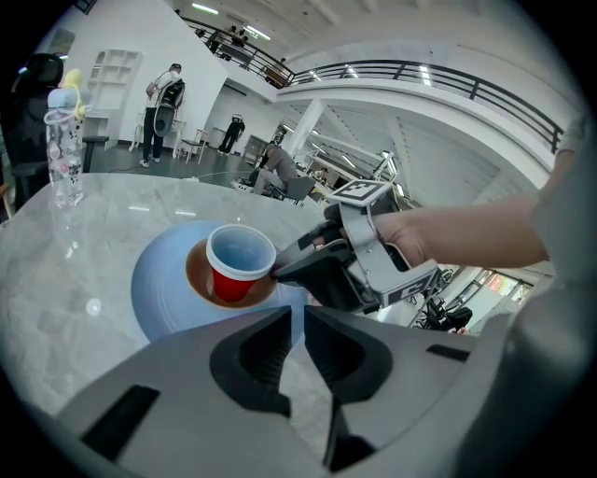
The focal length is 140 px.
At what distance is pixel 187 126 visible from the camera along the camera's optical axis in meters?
1.93

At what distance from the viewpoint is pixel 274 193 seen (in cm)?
225.4

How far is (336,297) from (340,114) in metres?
4.25

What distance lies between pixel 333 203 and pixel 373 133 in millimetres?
3991

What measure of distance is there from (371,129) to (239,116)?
393.8 cm

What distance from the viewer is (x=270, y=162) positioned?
6.146ft

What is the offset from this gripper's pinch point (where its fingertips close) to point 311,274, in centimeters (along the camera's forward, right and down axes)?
(5.9, 0.9, -0.8)

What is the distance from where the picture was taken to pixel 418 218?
4.65 inches

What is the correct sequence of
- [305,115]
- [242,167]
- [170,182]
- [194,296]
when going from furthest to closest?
1. [242,167]
2. [305,115]
3. [170,182]
4. [194,296]

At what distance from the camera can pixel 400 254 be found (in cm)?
11.3

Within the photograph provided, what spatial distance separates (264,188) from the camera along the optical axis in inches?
85.79

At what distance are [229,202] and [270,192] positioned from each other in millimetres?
1984

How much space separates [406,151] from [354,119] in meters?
1.45

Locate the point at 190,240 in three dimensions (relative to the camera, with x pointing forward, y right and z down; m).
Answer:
(0.198, -0.174, 0.005)

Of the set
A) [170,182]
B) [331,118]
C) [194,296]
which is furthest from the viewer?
[331,118]

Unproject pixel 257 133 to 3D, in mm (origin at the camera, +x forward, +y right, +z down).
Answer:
(4347, -1435, -3833)

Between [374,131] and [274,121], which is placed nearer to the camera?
[374,131]

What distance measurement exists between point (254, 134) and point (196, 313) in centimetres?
586.6

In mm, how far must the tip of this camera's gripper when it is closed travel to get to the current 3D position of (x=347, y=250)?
68

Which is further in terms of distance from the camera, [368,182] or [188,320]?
[368,182]

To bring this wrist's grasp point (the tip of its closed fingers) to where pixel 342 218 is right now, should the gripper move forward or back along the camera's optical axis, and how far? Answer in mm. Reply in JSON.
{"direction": "forward", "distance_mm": 33}

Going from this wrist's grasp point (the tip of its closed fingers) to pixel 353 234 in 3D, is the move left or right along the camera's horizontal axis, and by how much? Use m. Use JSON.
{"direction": "right", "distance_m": 0.045}

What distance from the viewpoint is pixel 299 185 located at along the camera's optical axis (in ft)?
6.15

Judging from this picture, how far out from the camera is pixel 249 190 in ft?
7.48

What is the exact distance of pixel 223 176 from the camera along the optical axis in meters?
2.49

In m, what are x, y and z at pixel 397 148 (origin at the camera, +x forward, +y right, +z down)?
(2.279, 2.110, -1.862)
